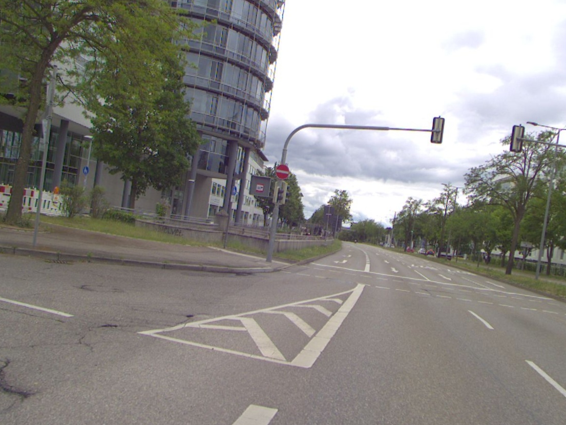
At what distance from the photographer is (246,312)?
851 centimetres

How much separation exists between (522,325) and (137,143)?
24.6m

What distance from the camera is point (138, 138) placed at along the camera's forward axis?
98.0 ft

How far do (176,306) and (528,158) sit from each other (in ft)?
111

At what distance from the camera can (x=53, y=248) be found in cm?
1264

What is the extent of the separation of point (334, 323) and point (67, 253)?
714 centimetres

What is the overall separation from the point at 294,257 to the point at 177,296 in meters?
14.5

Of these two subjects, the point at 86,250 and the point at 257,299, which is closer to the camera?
the point at 257,299

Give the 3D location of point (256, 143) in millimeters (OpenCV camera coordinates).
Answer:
(-3110, -7810, 60788)

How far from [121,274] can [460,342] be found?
7.21m

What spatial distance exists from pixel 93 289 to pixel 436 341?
575 cm

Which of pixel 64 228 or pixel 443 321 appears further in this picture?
pixel 64 228

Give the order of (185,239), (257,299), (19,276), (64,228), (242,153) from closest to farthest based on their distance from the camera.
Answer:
1. (19,276)
2. (257,299)
3. (64,228)
4. (185,239)
5. (242,153)

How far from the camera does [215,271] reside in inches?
574

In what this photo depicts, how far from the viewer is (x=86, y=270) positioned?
10991 mm

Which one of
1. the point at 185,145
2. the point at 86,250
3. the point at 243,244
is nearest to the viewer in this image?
the point at 86,250

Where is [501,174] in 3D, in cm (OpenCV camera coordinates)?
(1779, -298, 4074)

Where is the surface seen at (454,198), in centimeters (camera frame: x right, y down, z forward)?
(2343, -181, 6867)

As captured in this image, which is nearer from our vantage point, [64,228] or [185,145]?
[64,228]

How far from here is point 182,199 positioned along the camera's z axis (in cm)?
6210

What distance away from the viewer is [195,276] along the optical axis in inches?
507

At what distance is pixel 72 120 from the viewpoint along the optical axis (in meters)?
34.8

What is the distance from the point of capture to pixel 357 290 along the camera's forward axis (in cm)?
1458
